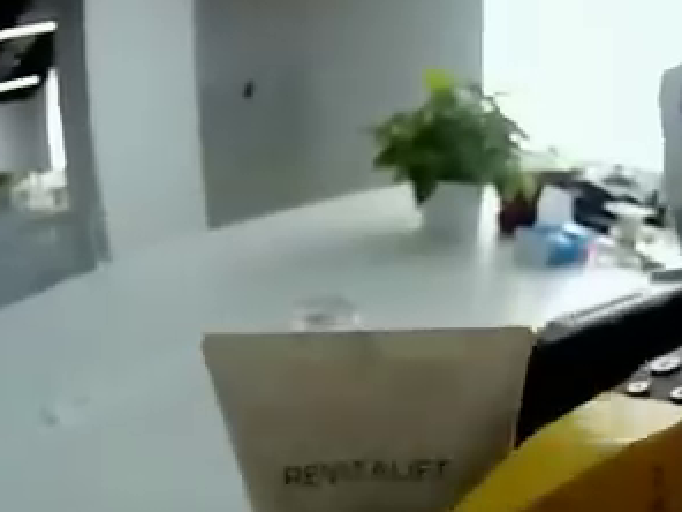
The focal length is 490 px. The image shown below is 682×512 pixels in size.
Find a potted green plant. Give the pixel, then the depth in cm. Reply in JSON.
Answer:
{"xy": [450, 160], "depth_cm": 99.2}

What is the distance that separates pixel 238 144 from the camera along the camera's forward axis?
339.8cm

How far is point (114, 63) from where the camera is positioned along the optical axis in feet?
7.791

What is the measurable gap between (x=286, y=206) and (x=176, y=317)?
8.716 feet

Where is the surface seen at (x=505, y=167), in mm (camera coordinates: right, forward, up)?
(346, 1003, 203)

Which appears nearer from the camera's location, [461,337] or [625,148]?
[461,337]

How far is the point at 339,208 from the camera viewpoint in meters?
1.435

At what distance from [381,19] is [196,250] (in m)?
2.117

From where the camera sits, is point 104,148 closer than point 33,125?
Yes

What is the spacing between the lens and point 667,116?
0.419 ft

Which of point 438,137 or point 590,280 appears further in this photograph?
point 438,137

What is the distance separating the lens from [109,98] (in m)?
2.407

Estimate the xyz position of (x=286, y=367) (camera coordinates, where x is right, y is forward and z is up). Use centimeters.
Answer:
(-1.0, 8.6, -2.0)

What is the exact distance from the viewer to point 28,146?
4.533m

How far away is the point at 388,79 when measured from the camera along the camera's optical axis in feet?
8.833

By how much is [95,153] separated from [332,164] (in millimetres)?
1427

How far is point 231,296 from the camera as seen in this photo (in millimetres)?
787

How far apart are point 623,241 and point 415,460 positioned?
112.1 centimetres
